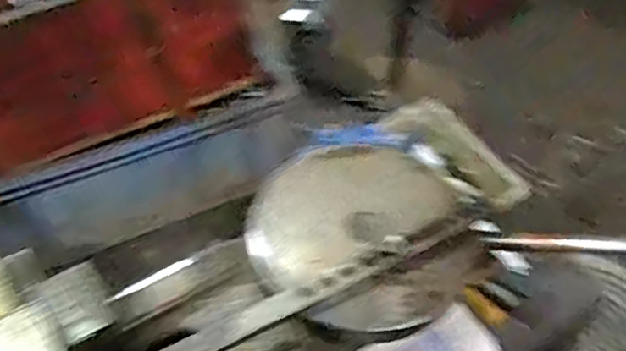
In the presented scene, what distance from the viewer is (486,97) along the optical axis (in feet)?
6.444

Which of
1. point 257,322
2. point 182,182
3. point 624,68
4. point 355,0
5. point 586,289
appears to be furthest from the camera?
point 355,0

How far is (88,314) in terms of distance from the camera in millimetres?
519

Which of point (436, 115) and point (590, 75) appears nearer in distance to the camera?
point (436, 115)

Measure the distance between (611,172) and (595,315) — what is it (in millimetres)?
507

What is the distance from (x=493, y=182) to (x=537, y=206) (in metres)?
1.278

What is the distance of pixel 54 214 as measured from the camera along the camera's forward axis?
0.653 metres

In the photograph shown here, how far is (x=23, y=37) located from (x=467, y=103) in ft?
5.264

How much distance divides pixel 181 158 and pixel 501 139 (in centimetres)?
147.0

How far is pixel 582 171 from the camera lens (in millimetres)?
1823

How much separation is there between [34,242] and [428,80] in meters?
1.401

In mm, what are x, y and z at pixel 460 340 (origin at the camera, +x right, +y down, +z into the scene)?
(138, 154, 607)

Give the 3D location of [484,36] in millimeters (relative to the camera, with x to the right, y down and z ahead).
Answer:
(475, -384, 1793)

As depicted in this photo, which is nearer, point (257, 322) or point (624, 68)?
point (257, 322)

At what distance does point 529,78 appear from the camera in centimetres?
185.7

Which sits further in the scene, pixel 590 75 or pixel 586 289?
pixel 590 75

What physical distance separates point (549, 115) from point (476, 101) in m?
0.248

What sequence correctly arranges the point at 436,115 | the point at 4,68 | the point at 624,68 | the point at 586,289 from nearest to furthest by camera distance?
the point at 4,68 < the point at 436,115 < the point at 586,289 < the point at 624,68

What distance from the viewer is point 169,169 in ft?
2.282

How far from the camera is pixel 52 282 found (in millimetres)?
517

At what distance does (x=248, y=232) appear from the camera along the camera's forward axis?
1.842ft

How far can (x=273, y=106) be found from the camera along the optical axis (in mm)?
710

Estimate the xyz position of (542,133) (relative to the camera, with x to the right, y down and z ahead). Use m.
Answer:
(0.670, -0.124, 1.887)
